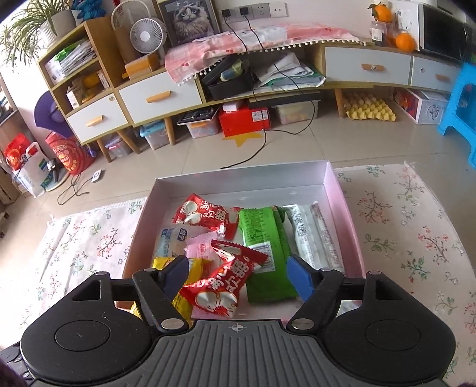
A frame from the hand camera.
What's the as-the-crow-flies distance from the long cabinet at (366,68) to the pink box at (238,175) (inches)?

Best guess: 34.7 inches.

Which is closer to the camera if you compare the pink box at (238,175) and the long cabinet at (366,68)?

Going with the pink box.

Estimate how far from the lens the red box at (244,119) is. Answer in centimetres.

The red box at (244,119) sits about 94.8 centimetres away.

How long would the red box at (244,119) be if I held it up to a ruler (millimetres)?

Best guess, 227 millimetres.

